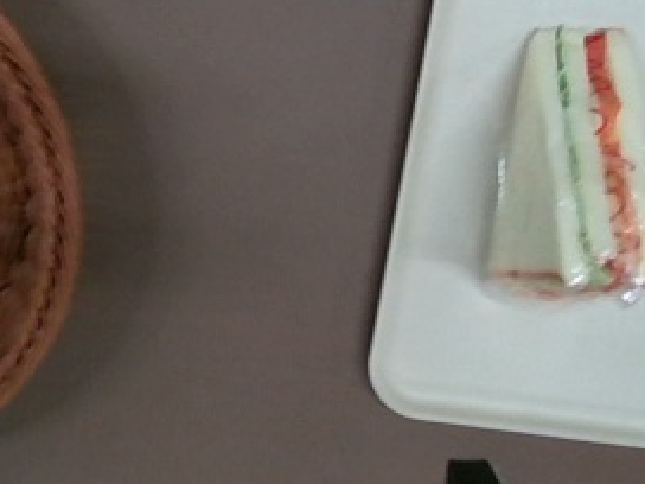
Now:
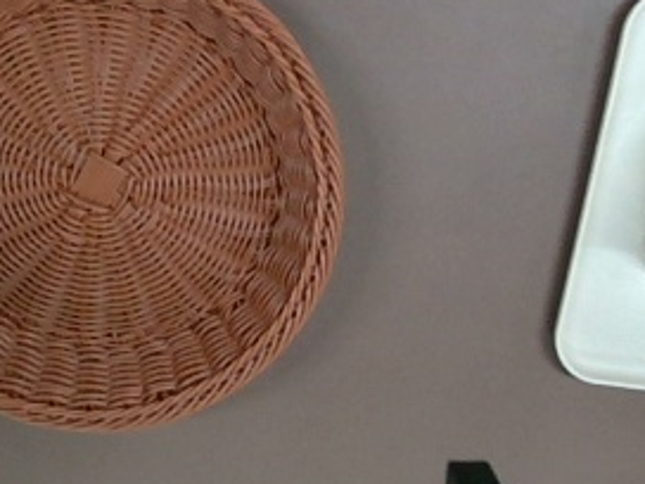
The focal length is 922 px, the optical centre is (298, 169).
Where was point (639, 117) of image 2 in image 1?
[461, 105]
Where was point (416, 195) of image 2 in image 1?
[198, 199]
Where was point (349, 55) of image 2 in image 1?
[108, 35]
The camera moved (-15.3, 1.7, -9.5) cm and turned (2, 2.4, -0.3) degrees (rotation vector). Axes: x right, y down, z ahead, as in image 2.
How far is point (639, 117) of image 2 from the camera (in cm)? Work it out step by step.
In image 1: (461, 105)
Lens distortion: small
Corrected for the turn = (461, 105) rotated by (-2, -2.4, 0.3) degrees = (421, 138)
Disparity in x = 421 - 639 = -218 px
Pixels from centre = 421 - 298 = 123 px
Depth = (focal length * move right - pixels from centre * move ahead) / disparity = (922 * (-15.3) - 123 * (-9.5)) / (-218) = (-14106.6 - (-1168.5)) / (-218) = -12938.1 / (-218) = 59.3 cm
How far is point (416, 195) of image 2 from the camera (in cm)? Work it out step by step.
In image 1: (198, 199)
Lens distortion: small
Corrected for the turn = (198, 199) rotated by (-2, -2.4, 0.3) degrees = (158, 231)
Disparity in x = 158 - 416 = -258 px
Pixels from centre = 158 - 298 = -140 px
Depth = (focal length * move right - pixels from centre * move ahead) / disparity = (922 * (-15.3) - (-140) * (-9.5)) / (-258) = (-14106.6 - 1330) / (-258) = -15436.6 / (-258) = 59.8 cm
